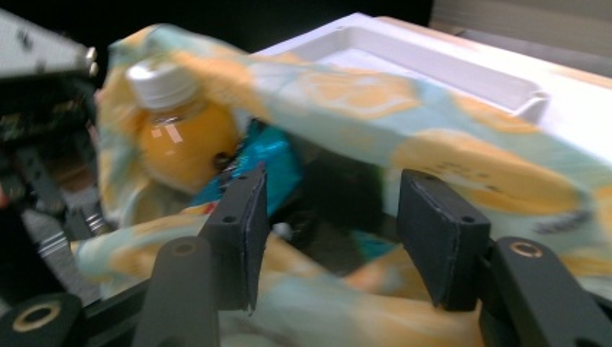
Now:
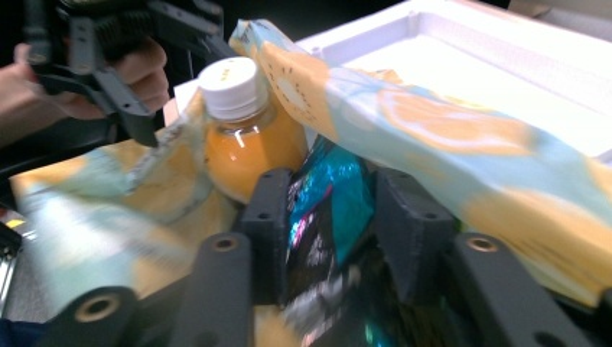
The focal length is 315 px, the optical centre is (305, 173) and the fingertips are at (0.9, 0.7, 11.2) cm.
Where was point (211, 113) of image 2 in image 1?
[143, 102]
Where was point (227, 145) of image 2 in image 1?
[162, 132]
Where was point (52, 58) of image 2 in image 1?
out of view
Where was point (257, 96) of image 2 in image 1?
[186, 85]
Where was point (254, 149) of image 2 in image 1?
[191, 135]
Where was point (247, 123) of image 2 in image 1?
[180, 110]
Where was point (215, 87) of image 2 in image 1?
[144, 76]
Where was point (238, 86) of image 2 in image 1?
[166, 76]
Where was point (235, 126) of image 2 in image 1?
[169, 114]
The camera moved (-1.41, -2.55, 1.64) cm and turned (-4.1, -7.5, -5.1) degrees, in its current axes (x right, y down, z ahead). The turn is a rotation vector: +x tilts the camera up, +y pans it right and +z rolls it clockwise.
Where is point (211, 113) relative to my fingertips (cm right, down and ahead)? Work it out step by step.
In image 1: (143, 102)
Lens distortion: small
Without the rotation = (143, 102) rotated by (4.1, 7.5, 5.1) degrees = (197, 71)
Disparity in y = 71 − 113 = -42 px
Pixels from centre = 71 − 173 = -102 px
Depth = (focal length × move down − pixels from centre × move ahead) ÷ disparity = (315 × (-2.55) − (-102) × 1.64) ÷ (-42) = (-803.25 − (-167.28)) ÷ (-42) = -635.97 ÷ (-42) = 15.1 cm
Right of the camera = (x − centre x) × depth ÷ focal length = (211 − 305) × 15.1 ÷ 315 = -4.5 cm
Down from the camera = (y − centre y) × depth ÷ focal length = (113 − 173) × 15.1 ÷ 315 = -2.9 cm
Offset = (right, down, depth) − fingertips = (-4.5, -2.9, 15.1) − (0.9, 0.7, 11.2) = (-5.4, -3.6, 3.9) cm
Between the fingers? no
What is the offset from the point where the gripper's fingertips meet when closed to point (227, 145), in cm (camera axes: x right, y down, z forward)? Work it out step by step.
In image 1: (162, 132)
Lens distortion: small
Without the rotation = (162, 132) rotated by (4.1, 7.5, 5.1) degrees = (213, 101)
Disparity in y = 101 − 145 = -44 px
Pixels from centre = 101 − 173 = -72 px
Depth = (focal length × move down − pixels from centre × move ahead) ÷ disparity = (315 × (-2.55) − (-72) × 1.64) ÷ (-44) = (-803.25 − (-118.08)) ÷ (-44) = -685.17 ÷ (-44) = 15.6 cm
Right of the camera = (x − centre x) × depth ÷ focal length = (227 − 305) × 15.6 ÷ 315 = -3.9 cm
Down from the camera = (y − centre y) × depth ÷ focal length = (145 − 173) × 15.6 ÷ 315 = -1.4 cm
Offset = (right, down, depth) − fingertips = (-3.9, -1.4, 15.6) − (0.9, 0.7, 11.2) = (-4.8, -2.1, 4.4) cm
Between the fingers? no
